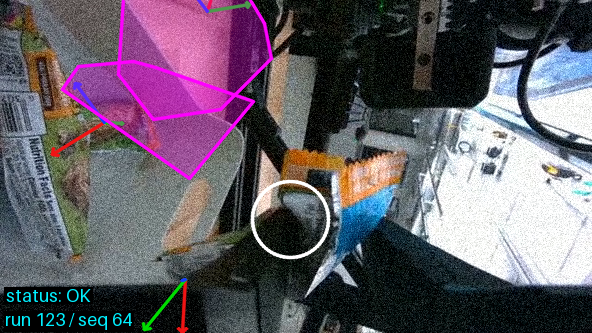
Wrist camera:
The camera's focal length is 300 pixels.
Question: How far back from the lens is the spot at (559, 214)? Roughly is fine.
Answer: 3.15 m

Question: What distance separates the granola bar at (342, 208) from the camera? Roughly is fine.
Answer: 0.08 m

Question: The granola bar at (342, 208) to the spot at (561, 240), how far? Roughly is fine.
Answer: 4.10 m

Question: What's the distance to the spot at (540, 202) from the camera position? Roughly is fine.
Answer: 3.38 m

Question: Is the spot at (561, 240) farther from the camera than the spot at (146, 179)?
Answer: yes

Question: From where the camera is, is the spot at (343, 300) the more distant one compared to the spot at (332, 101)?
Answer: no

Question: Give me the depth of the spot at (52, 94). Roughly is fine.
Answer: 0.13 m

